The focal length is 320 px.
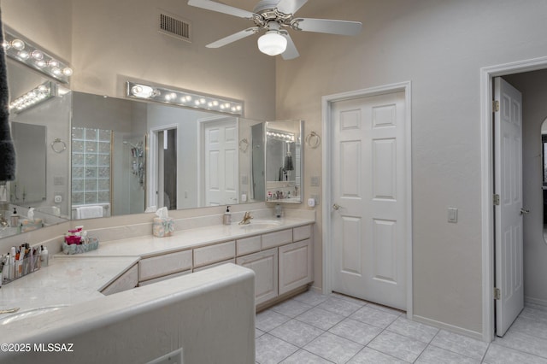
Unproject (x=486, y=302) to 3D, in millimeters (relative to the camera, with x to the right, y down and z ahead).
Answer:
(1706, 967, 2523)

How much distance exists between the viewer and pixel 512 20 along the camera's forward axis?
2396 millimetres

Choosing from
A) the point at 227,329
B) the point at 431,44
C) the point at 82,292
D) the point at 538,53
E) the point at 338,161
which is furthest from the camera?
the point at 338,161

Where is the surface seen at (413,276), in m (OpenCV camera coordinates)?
(1.29, 0.87, 2.91)

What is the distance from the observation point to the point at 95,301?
65cm

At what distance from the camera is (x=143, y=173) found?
265cm

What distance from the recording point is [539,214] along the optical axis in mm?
3207

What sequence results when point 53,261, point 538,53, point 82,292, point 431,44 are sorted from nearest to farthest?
point 82,292 → point 53,261 → point 538,53 → point 431,44

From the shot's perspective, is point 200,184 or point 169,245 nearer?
point 169,245

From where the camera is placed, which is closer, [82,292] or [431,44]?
[82,292]

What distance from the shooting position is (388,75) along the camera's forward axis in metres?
3.04

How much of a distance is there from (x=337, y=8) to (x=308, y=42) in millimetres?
457

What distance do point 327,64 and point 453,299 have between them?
2.61 m

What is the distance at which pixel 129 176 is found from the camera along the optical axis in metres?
2.57

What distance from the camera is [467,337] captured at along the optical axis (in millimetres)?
2594

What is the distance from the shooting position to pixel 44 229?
2004 mm

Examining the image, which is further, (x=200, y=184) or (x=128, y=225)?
(x=200, y=184)

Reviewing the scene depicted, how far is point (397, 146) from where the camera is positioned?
10.2ft

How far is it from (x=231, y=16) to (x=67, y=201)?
244 cm

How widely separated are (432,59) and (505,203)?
139cm

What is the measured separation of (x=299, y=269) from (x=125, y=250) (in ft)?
6.08

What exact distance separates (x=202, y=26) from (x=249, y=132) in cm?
117

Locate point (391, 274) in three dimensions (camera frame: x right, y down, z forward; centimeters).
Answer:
(119, 93, 316)
